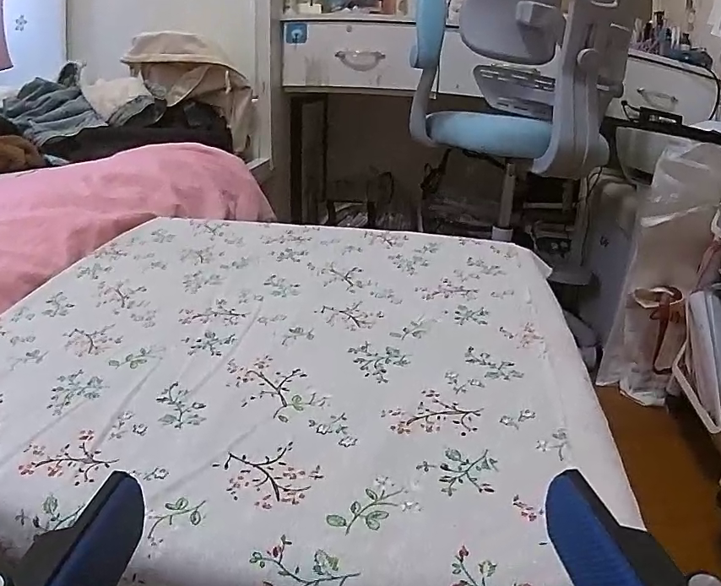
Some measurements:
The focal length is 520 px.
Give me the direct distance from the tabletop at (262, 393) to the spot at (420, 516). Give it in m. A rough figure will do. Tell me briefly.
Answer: roughly 0.14 metres
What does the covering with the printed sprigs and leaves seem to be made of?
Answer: It seems to be made of fabric.
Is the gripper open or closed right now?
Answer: It is open.
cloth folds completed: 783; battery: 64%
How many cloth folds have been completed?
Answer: 783 folds
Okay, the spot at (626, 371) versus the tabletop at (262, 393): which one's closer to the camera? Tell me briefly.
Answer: Going with the tabletop at (262, 393).
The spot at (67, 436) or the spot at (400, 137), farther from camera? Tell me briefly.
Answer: the spot at (400, 137)
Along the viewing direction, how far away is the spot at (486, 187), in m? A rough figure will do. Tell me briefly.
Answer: That's 1.74 metres.
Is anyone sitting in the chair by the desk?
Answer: No, it's empty.
